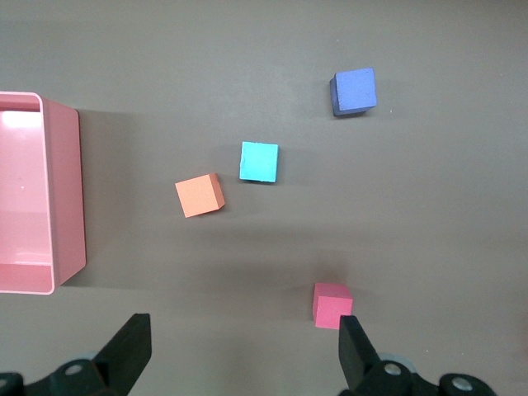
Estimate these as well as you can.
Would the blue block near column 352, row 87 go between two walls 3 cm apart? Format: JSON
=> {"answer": false}
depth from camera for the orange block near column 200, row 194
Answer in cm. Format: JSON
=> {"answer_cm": 52.7}
